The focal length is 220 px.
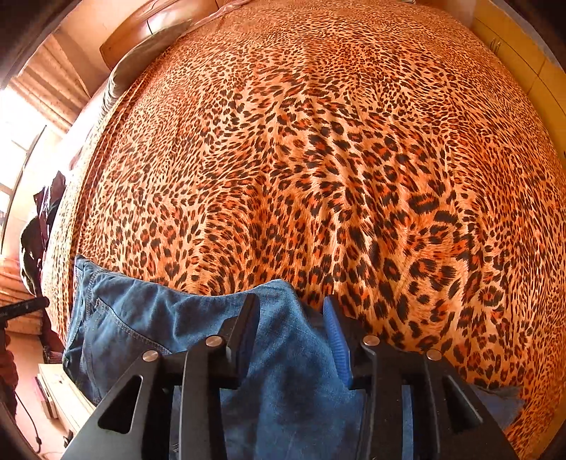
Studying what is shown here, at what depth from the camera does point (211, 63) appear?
381 mm

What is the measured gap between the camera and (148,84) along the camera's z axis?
17.75 inches

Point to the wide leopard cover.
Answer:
[318,141]

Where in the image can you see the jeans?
(148,318)
